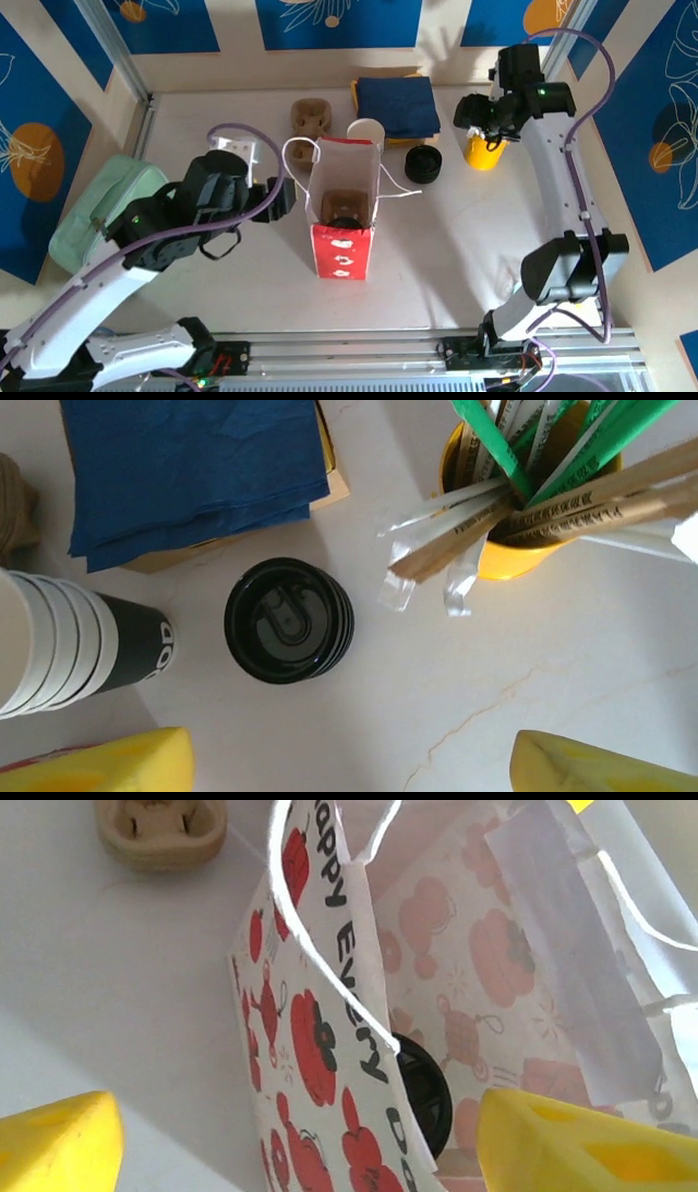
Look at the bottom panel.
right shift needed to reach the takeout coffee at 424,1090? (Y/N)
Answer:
Y
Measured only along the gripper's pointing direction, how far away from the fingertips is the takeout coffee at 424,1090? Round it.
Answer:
Around 6 in forward.
